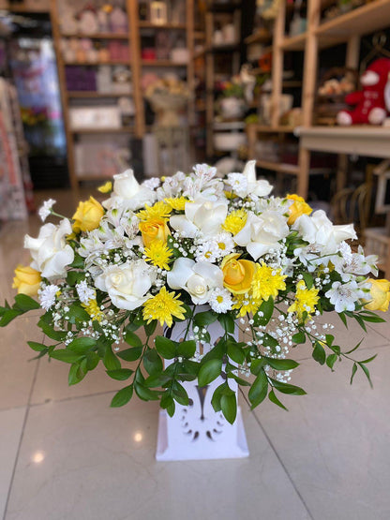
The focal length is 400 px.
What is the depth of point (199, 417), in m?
0.868
